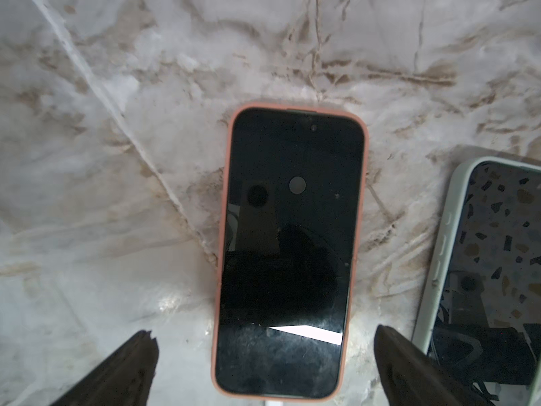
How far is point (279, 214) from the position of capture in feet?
0.388

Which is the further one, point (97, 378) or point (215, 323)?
point (215, 323)

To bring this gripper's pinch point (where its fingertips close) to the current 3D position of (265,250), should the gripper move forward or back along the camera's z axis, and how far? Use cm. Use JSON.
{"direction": "forward", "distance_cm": 2.5}

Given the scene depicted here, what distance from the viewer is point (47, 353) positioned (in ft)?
0.400

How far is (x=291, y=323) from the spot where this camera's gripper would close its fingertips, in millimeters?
30

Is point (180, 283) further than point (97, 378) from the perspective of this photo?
Yes

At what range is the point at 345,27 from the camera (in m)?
0.130

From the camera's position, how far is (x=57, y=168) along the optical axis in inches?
4.72

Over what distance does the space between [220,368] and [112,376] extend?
2.55 inches

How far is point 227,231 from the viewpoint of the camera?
0.116 m

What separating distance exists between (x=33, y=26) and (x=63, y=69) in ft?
0.078

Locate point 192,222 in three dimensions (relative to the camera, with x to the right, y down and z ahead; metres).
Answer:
(-0.044, 0.010, 0.126)

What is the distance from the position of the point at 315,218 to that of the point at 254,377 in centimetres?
8.6

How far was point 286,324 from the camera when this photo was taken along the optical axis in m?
0.120

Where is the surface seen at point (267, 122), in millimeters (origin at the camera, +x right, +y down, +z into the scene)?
(-2, -38, 117)

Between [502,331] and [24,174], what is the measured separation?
0.278m

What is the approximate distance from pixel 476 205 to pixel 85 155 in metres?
0.213

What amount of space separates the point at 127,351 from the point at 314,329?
0.286 feet

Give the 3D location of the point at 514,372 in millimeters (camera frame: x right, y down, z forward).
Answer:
(142, 92, 132)

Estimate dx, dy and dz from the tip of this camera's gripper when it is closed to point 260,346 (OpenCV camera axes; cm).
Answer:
(-0.3, 1.8, 2.5)

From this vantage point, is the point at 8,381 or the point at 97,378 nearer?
the point at 97,378

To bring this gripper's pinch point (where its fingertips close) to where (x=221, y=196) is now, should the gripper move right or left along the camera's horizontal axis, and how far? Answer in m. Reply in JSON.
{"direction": "left", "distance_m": 0.025}

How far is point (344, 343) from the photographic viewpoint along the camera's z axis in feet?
0.403

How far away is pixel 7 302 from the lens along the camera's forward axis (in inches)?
4.72

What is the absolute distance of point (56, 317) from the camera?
122mm
